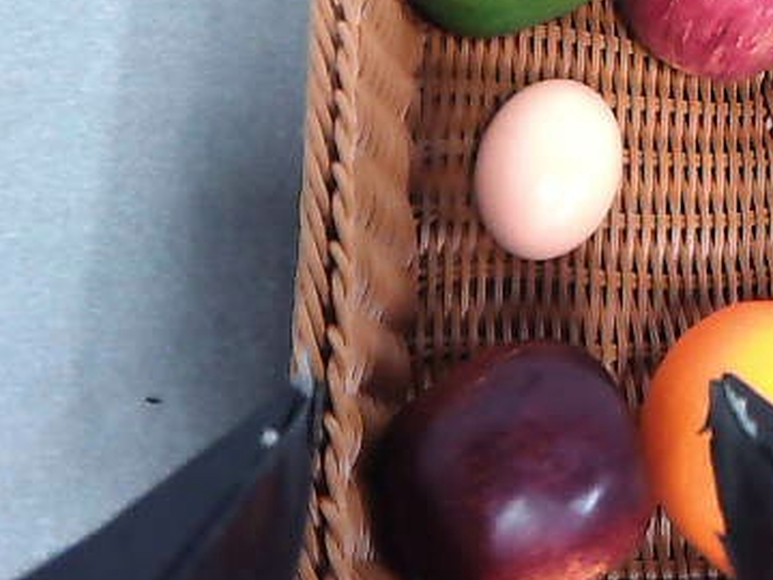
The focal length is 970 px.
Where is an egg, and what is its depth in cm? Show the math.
Location: (550, 164)
Endpoints: (548, 80), (548, 258)
Span in pixels = 258 - 80 = 178 px
True span ≈ 5.5 cm
Depth = focal length * true span / span in pixels = 970 * 5.5 / 178 = 30.0 cm
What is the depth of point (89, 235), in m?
0.293
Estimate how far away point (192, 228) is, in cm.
30.1
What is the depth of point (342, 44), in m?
0.266
